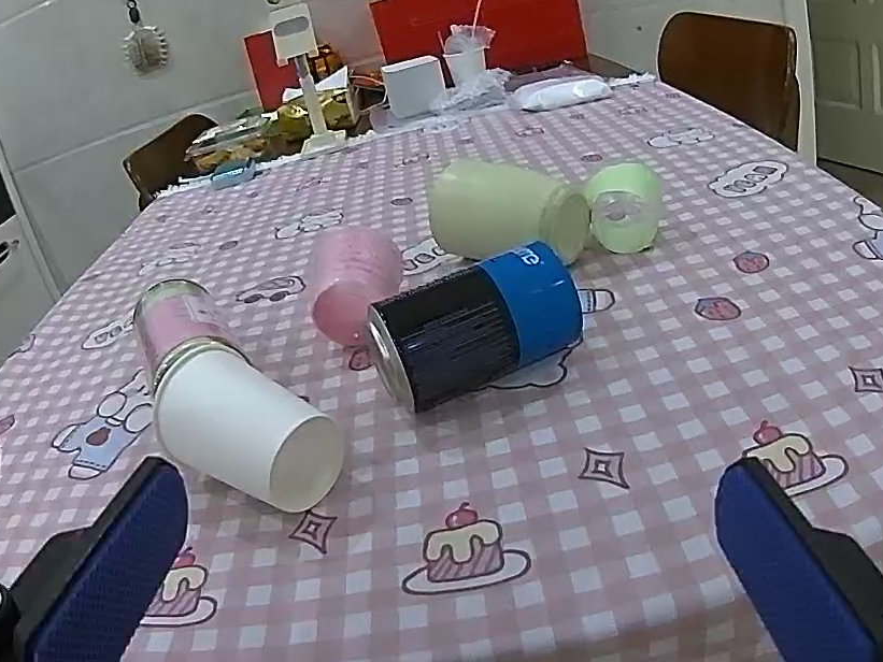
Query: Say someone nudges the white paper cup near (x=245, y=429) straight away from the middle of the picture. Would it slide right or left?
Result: Left
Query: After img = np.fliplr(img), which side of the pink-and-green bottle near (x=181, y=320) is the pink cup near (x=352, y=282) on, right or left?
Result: Left
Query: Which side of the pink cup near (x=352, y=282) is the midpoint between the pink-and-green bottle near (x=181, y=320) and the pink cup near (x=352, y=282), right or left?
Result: Left
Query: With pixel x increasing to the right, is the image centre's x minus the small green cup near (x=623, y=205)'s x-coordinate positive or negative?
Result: Negative
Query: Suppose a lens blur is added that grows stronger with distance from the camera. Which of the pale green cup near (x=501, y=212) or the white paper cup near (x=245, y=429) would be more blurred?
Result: The pale green cup
